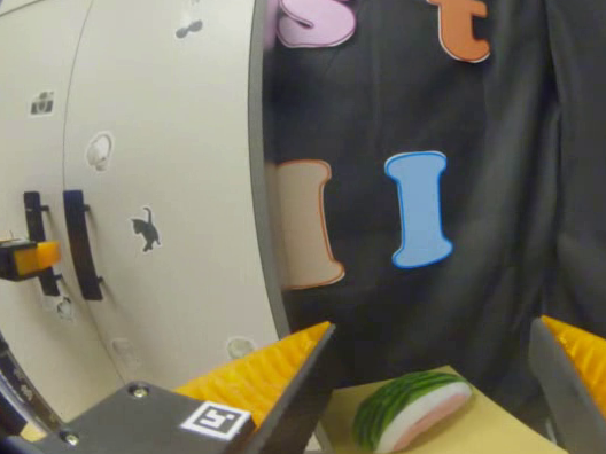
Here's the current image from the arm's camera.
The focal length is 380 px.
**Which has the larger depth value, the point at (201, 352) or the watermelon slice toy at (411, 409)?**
The watermelon slice toy at (411, 409).

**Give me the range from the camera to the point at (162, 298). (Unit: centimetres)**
44.6 centimetres.

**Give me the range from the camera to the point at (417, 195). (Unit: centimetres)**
85.2 centimetres.

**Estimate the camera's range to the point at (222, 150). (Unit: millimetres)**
430 millimetres.

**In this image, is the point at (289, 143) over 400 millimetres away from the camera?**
Yes.

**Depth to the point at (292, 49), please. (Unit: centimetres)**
75.8 centimetres.

